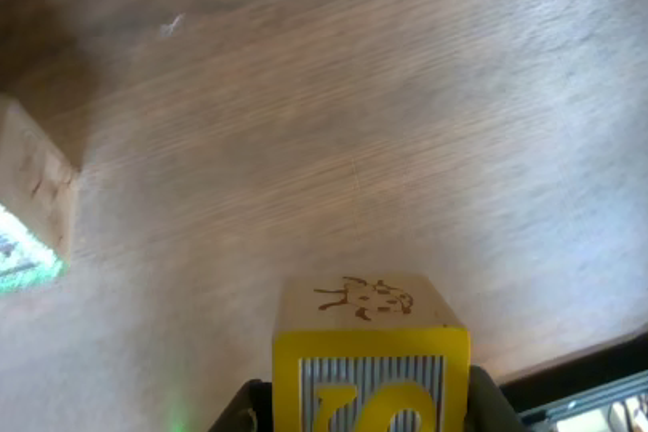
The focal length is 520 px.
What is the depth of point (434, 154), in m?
0.162
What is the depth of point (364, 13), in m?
0.120
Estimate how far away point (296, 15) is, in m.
0.117
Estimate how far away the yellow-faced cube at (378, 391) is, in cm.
7.9
